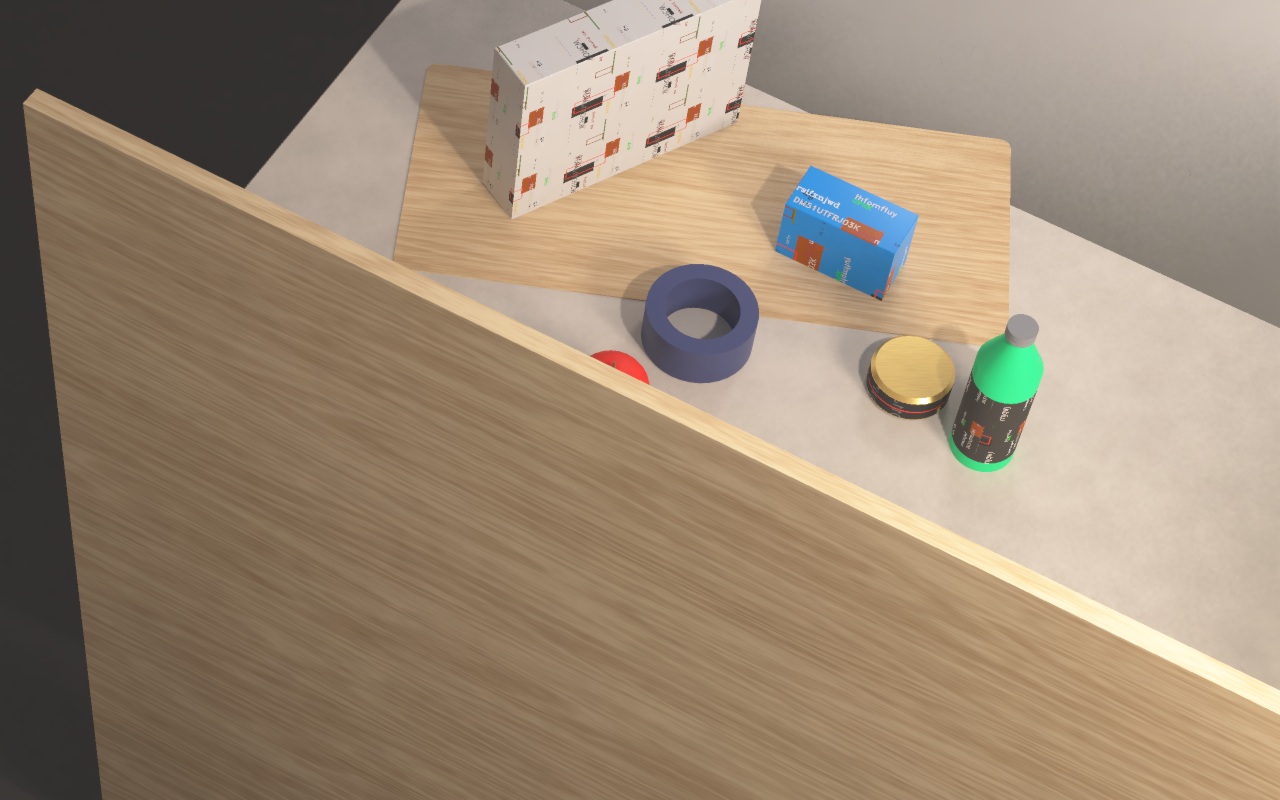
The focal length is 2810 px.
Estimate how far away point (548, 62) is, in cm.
274.3
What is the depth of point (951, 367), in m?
2.792
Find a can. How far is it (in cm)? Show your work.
Location: (910, 377)
Endpoints: (870, 364), (950, 390)
Size in pixels = √((950 − 870)² + (390 − 364)²) = 84 px
Physical size ≈ 8.3 cm
Distance from the camera = focal length × physical size / size in pixels = 2810 × 8.3 / 84 = 277.7 cm
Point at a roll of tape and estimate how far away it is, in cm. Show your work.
Location: (706, 295)
Endpoints: (688, 381), (711, 265)
Size in pixels = √((711 − 688)² + (381 − 265)²) = 118 px
Physical size ≈ 12.3 cm
Distance from the camera = focal length × physical size / size in pixels = 2810 × 12.3 / 118 = 292.9 cm
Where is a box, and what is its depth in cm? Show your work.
Location: (611, 93)
Endpoints: (486, 141), (756, 24)
Size in pixels = √((756 − 486)² + (141 − 24)²) = 294 px
Physical size ≈ 30.2 cm
Distance from the camera = focal length × physical size / size in pixels = 2810 × 30.2 / 294 = 288.6 cm
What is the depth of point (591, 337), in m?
2.812
